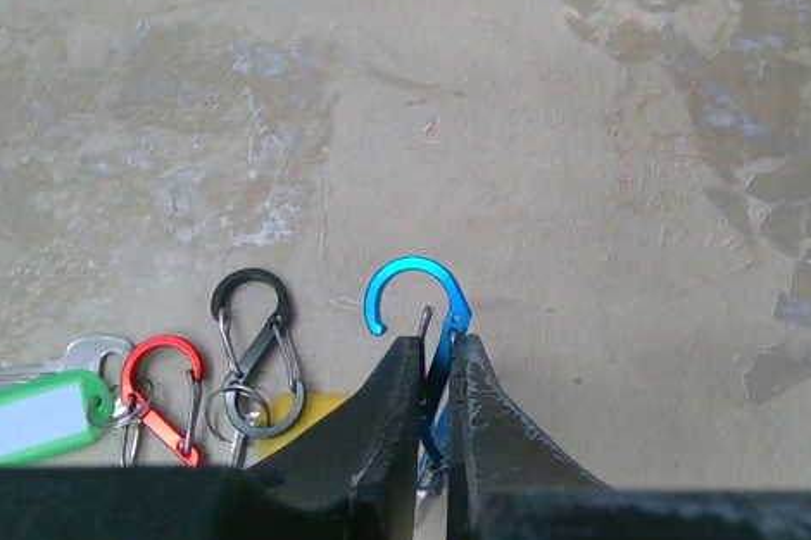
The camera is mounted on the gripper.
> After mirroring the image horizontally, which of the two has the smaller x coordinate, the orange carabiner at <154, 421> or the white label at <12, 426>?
The orange carabiner
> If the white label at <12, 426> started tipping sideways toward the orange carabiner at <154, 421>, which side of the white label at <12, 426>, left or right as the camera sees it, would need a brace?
Right
